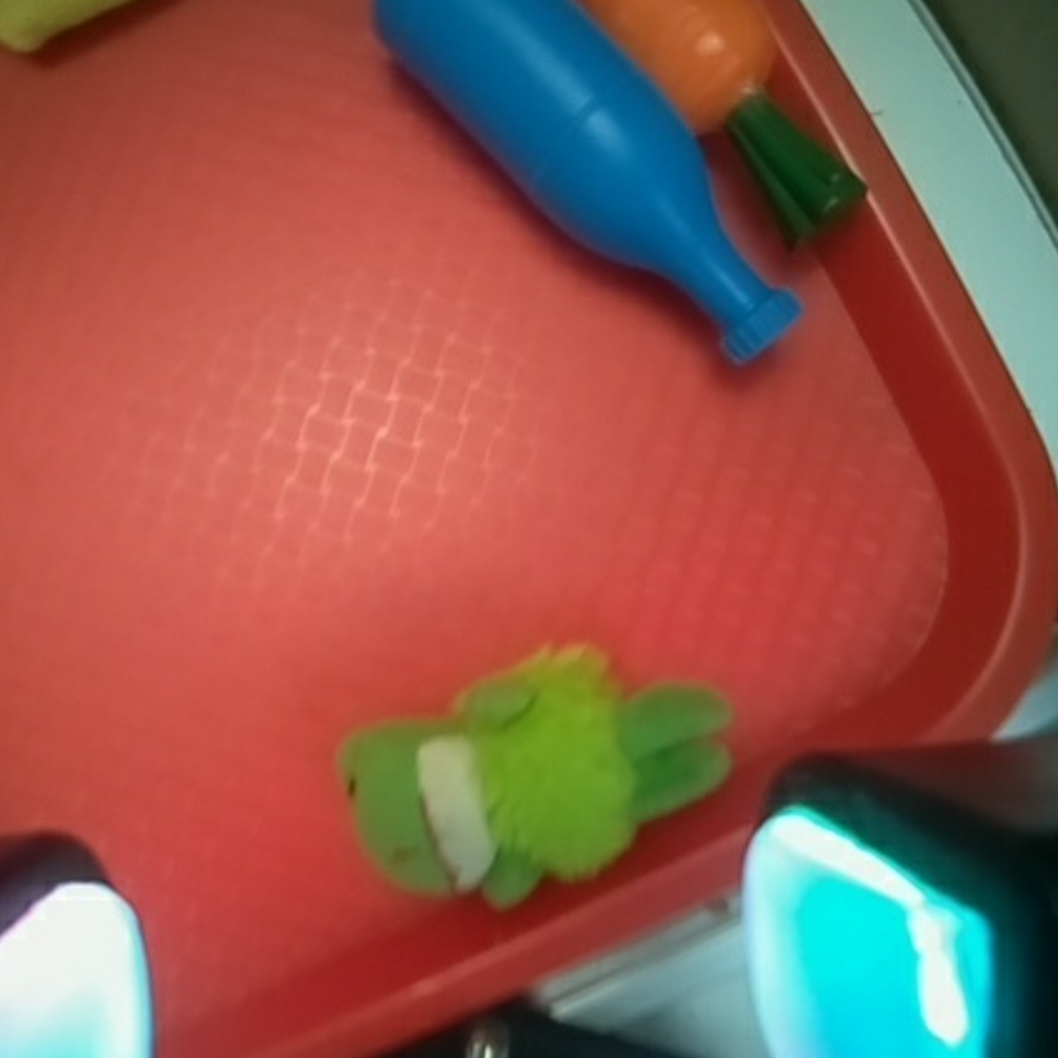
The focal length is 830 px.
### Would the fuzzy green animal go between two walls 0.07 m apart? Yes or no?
yes

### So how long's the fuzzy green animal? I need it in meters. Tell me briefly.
About 0.074 m, I think.

